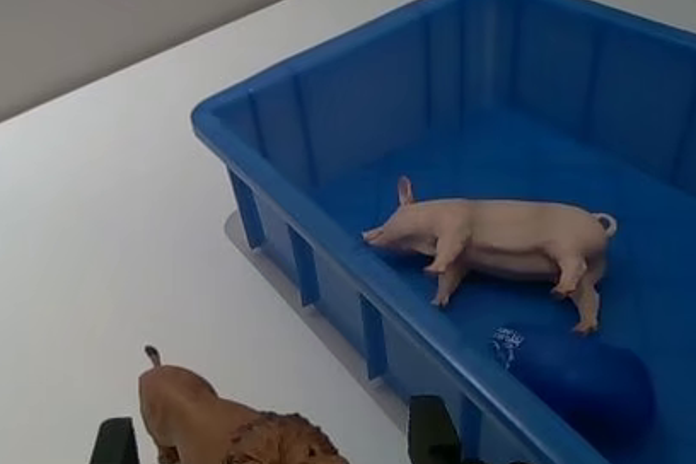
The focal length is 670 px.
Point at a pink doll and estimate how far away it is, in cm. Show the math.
Pixel: (493, 237)
Edge pixels: (370, 229), (603, 274)
Size in pixels = √((603 - 370)² + (274 - 229)²) = 237 px
Physical size ≈ 8.9 cm
Depth = focal length × physical size / size in pixels = 670 × 8.9 / 237 = 25.2 cm
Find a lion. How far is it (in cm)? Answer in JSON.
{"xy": [246, 461], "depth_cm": 16.4}
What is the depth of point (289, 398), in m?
0.253
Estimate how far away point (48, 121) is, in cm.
44.7
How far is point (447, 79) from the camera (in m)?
0.345
